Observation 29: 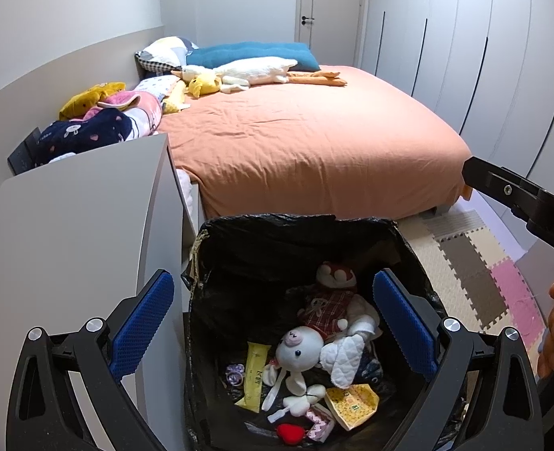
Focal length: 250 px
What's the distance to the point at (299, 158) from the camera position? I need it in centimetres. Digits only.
89
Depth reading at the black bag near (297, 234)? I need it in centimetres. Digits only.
37
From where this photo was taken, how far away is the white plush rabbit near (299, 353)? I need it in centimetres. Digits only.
36
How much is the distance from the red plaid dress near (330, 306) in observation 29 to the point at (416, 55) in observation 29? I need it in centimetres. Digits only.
260
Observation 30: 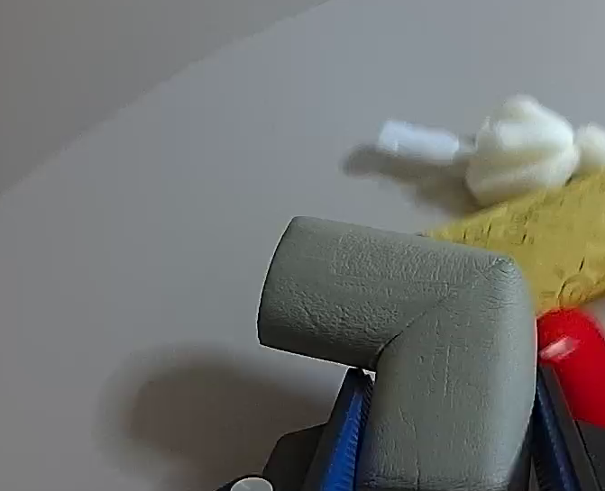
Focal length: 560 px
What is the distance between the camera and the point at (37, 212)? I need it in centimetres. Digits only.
24
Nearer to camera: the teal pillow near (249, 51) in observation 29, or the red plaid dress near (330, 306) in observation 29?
red plaid dress
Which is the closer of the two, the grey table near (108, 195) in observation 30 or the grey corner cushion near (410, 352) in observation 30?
grey corner cushion
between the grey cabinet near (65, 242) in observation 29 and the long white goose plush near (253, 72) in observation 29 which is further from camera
long white goose plush
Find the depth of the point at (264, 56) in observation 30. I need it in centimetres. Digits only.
30
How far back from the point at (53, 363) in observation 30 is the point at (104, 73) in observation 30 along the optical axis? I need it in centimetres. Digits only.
7
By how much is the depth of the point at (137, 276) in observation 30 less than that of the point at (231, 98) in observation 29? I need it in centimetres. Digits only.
102
